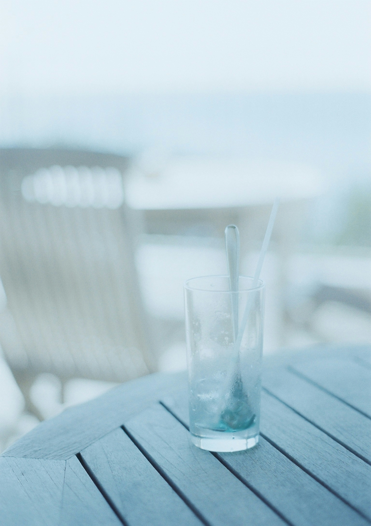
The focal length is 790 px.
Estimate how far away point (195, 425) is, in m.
0.671
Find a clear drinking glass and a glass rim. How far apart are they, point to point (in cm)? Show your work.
Clear drinking glass: at (223, 362), depth ≈ 64.9 cm
Glass rim: at (224, 292), depth ≈ 63.8 cm
Difference in the image plane ≈ 5.8 cm
Depth difference = 64.9 - 63.8 = 1.1 cm
Straight-line distance = √(difference in the image plane² + depth difference²) = √(5.8² + 1.1²) = 5.9 cm
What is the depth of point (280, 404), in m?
0.761
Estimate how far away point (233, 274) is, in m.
0.659
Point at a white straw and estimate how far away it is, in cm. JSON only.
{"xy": [257, 273], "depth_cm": 65.2}
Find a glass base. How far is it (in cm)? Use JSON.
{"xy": [224, 443], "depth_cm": 66.0}
